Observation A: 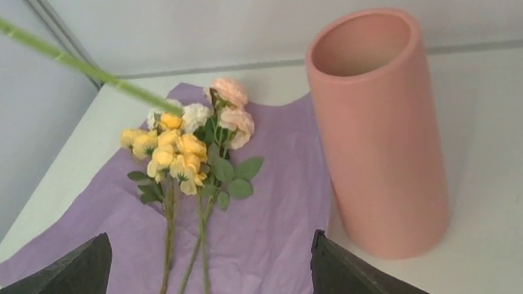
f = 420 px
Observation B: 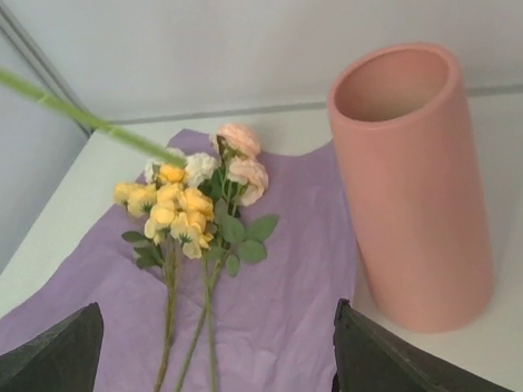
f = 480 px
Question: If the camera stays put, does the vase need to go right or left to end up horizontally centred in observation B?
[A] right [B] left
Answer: [B] left

